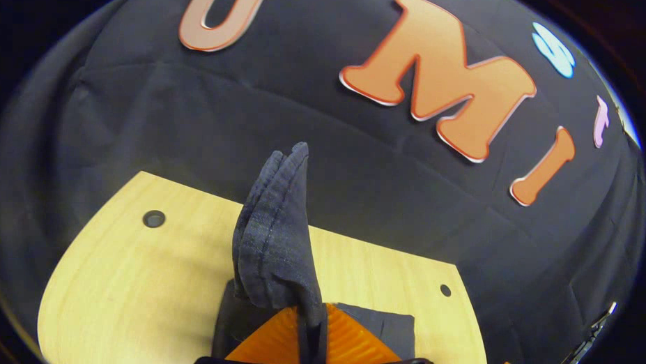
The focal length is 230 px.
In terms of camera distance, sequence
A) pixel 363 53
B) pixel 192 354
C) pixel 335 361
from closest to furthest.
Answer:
1. pixel 335 361
2. pixel 192 354
3. pixel 363 53

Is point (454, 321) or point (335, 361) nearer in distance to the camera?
point (335, 361)

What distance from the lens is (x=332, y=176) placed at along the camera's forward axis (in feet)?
1.700

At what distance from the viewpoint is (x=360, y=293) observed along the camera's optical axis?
44.9 centimetres

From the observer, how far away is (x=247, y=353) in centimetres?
6.4

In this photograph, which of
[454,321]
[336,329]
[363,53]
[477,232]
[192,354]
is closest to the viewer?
[336,329]

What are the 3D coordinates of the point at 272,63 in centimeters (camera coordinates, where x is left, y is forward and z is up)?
(9.0, 36.4, 26.2)

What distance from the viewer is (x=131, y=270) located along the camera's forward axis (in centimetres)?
27.3

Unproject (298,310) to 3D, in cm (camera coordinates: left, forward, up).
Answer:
(1.4, 10.8, -8.3)

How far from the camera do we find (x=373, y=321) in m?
0.379

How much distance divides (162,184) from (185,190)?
8.2 centimetres

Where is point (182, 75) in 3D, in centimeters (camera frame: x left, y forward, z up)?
(29.8, 36.9, 28.2)

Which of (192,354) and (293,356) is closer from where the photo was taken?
(293,356)

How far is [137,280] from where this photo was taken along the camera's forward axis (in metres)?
0.264

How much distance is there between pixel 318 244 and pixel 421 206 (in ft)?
0.964

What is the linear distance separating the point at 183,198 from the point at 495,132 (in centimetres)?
78.8

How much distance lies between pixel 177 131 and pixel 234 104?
0.583 feet

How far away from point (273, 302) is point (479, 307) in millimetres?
926

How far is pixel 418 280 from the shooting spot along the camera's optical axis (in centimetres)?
56.2

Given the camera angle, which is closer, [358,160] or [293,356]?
[293,356]

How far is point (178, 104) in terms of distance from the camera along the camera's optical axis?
41.0 centimetres

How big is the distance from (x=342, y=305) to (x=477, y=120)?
53.5 cm

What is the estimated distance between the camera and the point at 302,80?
0.388 metres
